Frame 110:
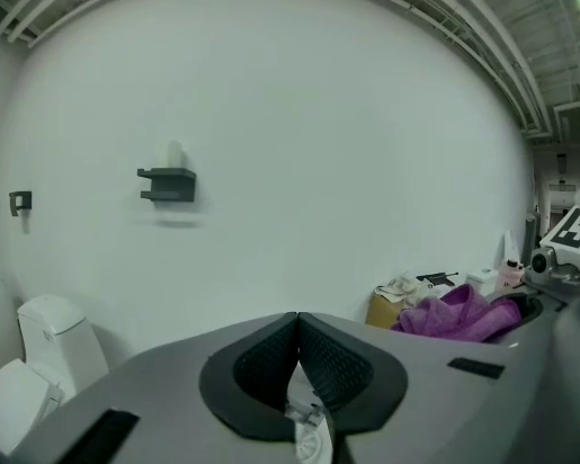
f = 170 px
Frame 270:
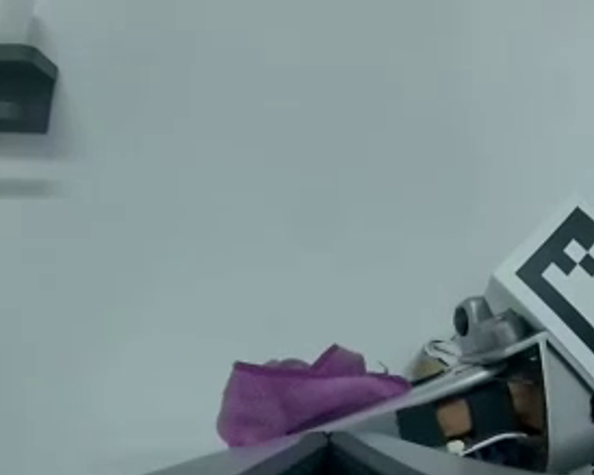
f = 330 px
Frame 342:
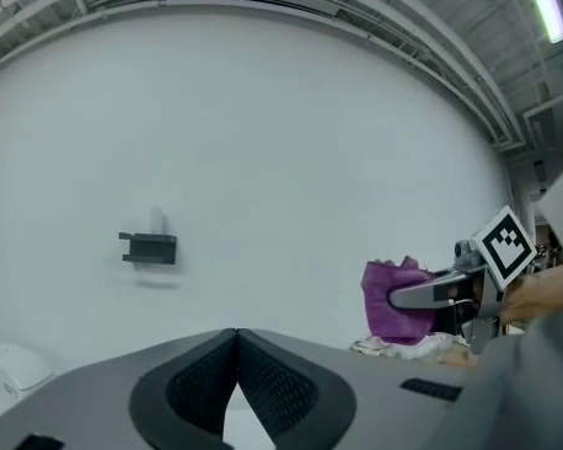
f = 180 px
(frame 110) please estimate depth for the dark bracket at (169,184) about 19.3 inches
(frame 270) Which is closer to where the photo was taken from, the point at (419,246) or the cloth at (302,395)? the cloth at (302,395)
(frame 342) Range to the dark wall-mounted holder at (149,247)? about 19.7 inches
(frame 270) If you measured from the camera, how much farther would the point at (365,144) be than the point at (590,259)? about 17.4 inches
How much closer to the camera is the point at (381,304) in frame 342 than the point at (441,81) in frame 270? 13.5 inches
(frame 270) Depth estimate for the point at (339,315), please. about 23.6 inches
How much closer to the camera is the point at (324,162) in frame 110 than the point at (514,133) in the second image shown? 3.5 inches
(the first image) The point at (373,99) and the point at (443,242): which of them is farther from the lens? the point at (443,242)
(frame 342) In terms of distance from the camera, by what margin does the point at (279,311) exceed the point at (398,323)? about 16.1 inches
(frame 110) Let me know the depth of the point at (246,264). about 23.1 inches
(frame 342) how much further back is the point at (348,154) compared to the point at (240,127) about 5.8 inches
